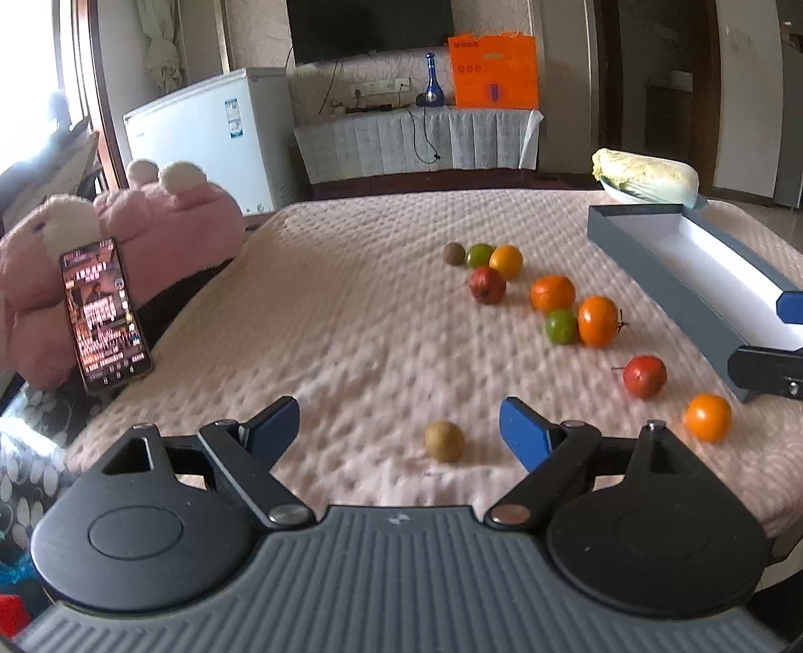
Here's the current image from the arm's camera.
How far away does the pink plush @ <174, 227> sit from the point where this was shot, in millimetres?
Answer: It's 366 mm away.
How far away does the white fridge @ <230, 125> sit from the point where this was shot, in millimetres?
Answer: It's 1479 mm away.
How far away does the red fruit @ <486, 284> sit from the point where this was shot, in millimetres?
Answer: It's 320 mm away.
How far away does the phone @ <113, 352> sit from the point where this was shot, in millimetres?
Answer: It's 281 mm away.
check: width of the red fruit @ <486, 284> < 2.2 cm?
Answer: No
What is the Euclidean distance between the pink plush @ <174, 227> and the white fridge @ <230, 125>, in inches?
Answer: Around 58.0 in.
